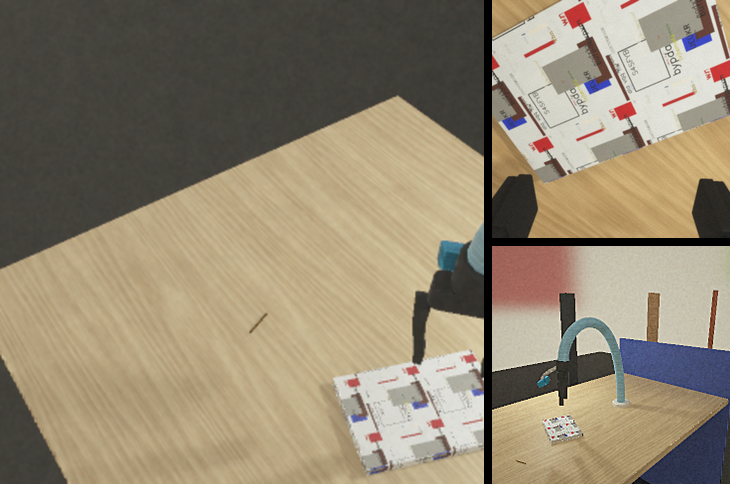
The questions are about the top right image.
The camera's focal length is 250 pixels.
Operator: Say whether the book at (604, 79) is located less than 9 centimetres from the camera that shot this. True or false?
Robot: false
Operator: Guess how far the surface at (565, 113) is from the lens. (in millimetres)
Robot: 206 millimetres
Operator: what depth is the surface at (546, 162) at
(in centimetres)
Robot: 22.9 centimetres
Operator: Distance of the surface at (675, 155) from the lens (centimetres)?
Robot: 23.3 centimetres
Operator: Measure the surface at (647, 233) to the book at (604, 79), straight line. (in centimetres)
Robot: 18.8 centimetres
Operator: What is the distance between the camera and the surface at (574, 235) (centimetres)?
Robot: 28.9 centimetres
